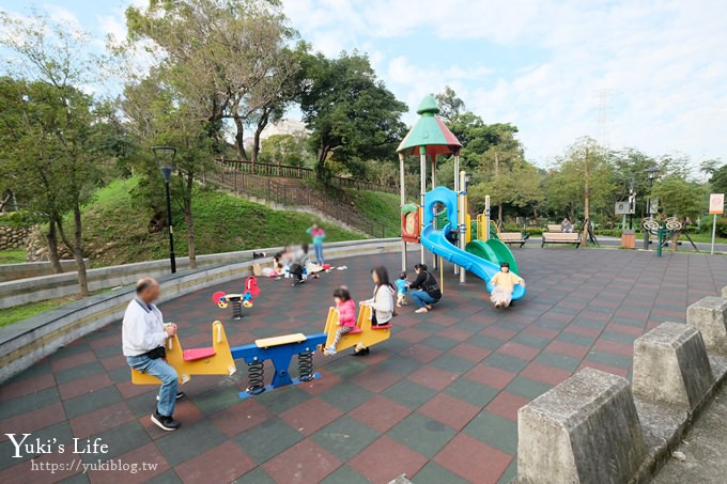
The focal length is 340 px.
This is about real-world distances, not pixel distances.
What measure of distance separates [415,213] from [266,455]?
8.32m

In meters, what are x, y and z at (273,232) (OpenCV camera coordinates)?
(-0.77, -0.08, 2.90)

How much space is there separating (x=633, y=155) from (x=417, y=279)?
48688 mm

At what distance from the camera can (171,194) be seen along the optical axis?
1293 cm

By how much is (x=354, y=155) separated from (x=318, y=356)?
2266cm

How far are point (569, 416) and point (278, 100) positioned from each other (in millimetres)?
26740

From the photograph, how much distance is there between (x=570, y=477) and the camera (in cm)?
223

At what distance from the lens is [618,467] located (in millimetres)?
2490

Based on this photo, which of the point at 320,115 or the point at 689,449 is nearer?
the point at 689,449

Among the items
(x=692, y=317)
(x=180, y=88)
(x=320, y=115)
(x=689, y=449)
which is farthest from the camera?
(x=320, y=115)

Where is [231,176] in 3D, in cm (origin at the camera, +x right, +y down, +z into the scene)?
(-599, -296, 1545)

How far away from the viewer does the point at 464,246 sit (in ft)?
35.4

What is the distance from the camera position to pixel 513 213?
43906mm

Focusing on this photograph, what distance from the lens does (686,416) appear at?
10.9ft

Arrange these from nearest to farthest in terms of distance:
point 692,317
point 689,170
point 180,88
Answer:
point 692,317 < point 180,88 < point 689,170

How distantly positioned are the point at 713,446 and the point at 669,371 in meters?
0.67

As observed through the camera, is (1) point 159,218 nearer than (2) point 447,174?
Yes

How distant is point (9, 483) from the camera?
119 inches

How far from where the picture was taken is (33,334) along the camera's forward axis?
5414 millimetres

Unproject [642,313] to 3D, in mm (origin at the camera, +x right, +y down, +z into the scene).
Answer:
(6089, 1566, 7449)

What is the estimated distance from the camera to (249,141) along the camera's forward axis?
4959 centimetres

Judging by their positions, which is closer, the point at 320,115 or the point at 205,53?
the point at 205,53

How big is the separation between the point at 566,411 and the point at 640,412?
5.87 ft
